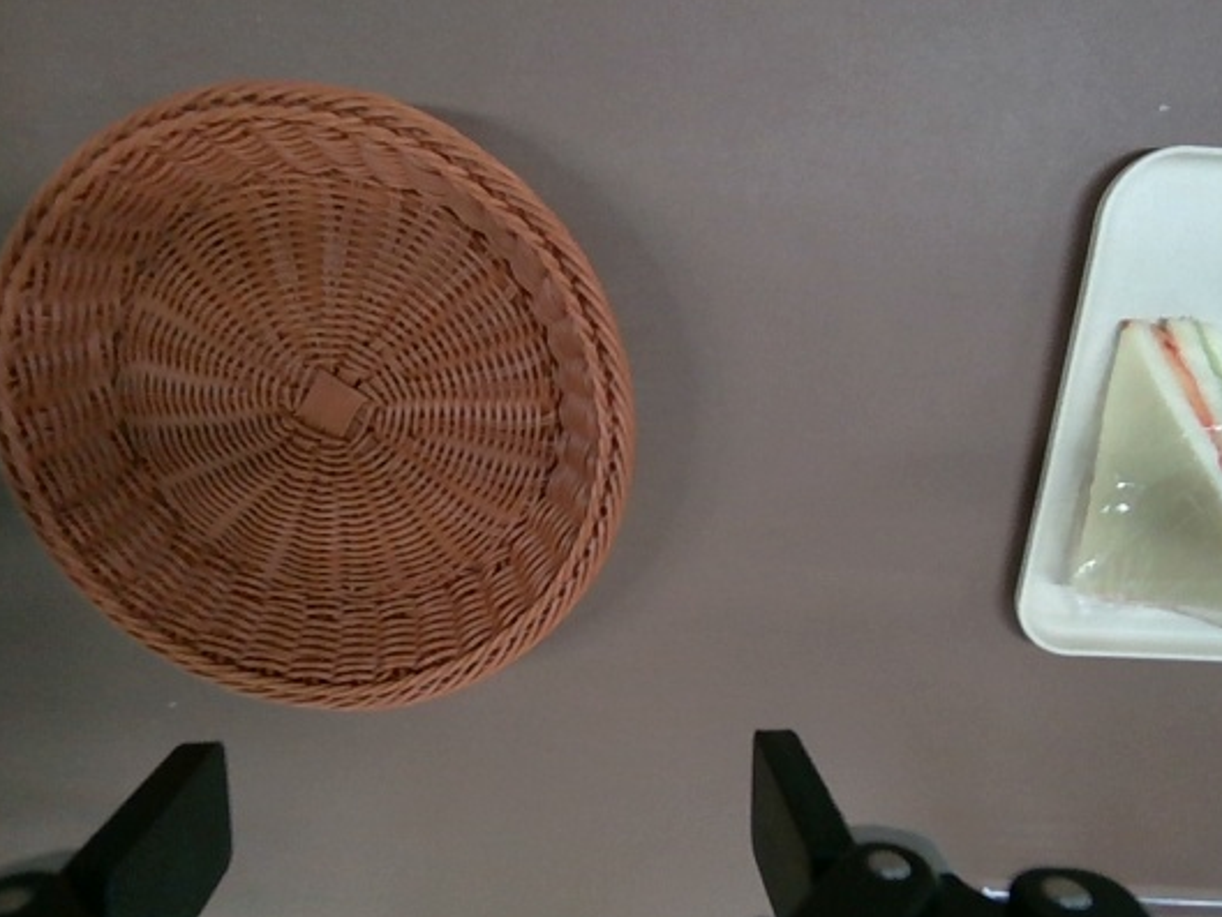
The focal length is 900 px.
the bare basket near (308, 389) how wide
Use a full sentence. From the image, the width of the bare basket near (308, 389) is estimated at 28.9cm.
Looking at this photo, what's the depth of the bare basket near (308, 389)? Use a full sentence. The z-distance from the camera to the bare basket near (308, 389) is 43.7cm.
